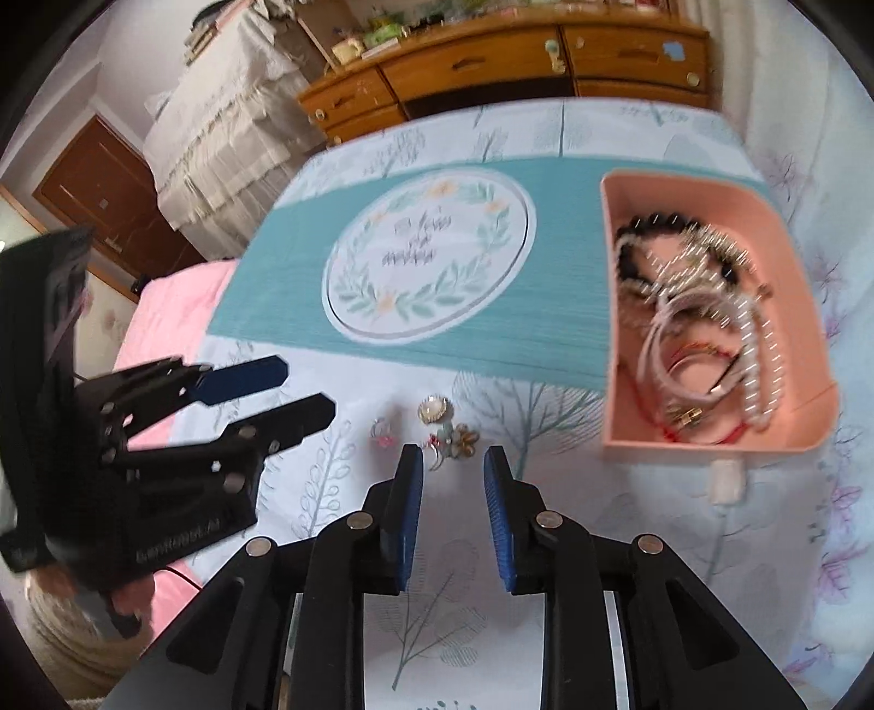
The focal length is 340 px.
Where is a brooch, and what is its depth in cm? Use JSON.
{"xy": [435, 407], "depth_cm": 20.5}
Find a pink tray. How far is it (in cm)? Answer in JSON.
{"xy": [703, 192], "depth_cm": 15.4}
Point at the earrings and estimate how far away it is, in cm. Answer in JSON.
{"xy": [456, 437], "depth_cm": 19.5}
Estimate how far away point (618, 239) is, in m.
0.181
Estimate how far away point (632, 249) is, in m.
0.187
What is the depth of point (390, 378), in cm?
22.9
